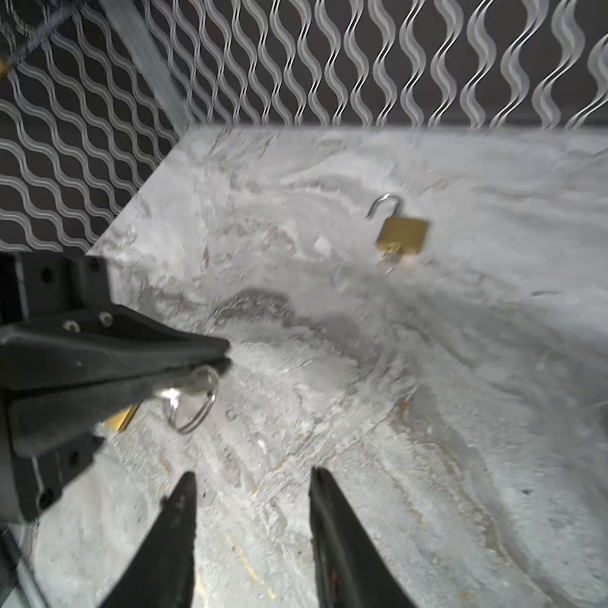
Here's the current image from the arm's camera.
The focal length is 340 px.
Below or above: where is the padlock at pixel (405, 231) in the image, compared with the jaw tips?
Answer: Above.
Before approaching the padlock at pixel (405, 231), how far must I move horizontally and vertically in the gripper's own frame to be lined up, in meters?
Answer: Right by 0.183 m and down by 0.030 m.
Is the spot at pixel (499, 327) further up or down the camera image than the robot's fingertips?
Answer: Up.
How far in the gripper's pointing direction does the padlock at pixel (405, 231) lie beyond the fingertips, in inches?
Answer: About 12.9 in.
